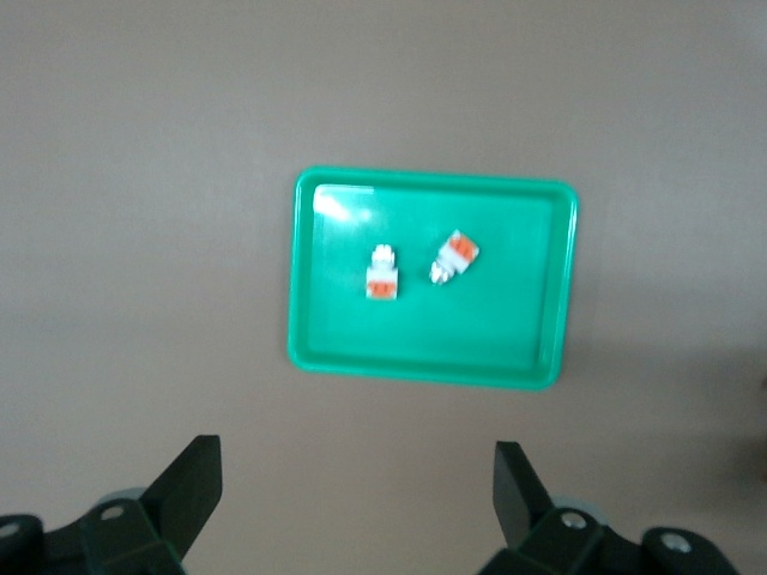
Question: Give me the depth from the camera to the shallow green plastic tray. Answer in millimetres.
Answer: 589 millimetres

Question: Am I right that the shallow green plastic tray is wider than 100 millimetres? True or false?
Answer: True

